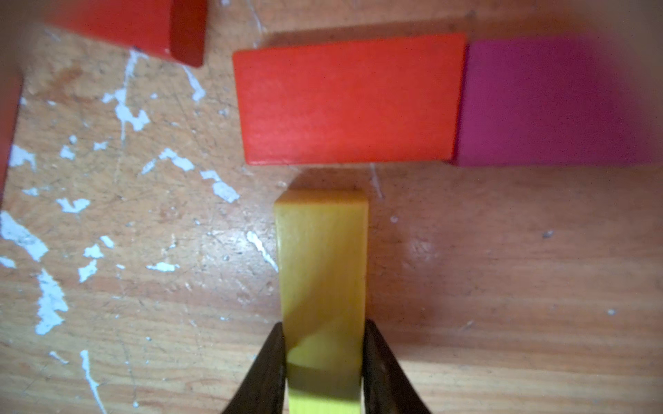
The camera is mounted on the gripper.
Camera distance of the red block seen at (160, 26), in cm? Number only. 6.0
Tell me whether the red block seen at (160, 26) sits left of the fingers. True or false? true
How would the gripper need to translate, in its own coordinates, for its tips to touch the bright yellow block seen at (321, 219), in cm? Number only. Positive means right and down and forward. (-0.2, -5.3, -0.3)
Looking at the image, how far left or right of the fingertips is the orange block seen at (362, 101), in cm? Number only. Count right as positive. +0.9
